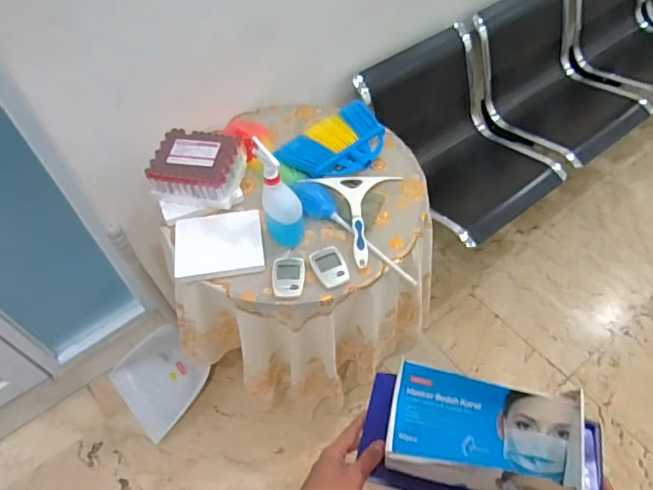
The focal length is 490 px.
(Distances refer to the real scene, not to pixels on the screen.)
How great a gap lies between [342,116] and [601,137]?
88.9 cm

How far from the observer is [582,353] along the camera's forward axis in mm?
1564

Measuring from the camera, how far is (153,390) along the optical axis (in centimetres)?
154.1

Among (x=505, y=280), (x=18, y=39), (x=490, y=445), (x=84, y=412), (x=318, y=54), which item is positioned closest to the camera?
(x=490, y=445)

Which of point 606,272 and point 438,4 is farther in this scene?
point 606,272

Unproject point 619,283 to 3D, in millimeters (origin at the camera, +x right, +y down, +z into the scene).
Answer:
(1033, 136, 1723)

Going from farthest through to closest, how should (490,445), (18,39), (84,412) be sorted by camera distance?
(84,412) → (18,39) → (490,445)

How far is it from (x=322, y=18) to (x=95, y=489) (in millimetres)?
1467

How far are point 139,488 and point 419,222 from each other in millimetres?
1104

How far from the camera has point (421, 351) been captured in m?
1.596

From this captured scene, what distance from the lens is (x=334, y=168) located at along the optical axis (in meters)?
1.117

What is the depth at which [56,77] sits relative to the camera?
3.444ft

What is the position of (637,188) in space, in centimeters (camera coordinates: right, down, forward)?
(123.7, -22.4, 194.7)

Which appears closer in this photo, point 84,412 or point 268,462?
point 268,462

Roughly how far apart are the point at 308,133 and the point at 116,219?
0.530 metres

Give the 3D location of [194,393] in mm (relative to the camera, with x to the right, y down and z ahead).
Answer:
(-411, 462, 1520)

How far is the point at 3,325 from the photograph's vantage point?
1.405m

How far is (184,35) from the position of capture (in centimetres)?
120.8

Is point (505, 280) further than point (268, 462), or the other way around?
point (505, 280)

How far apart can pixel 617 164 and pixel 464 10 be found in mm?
955

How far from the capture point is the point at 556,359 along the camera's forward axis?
1.555m

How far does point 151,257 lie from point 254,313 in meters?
0.471

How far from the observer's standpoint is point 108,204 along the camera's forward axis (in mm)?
1205
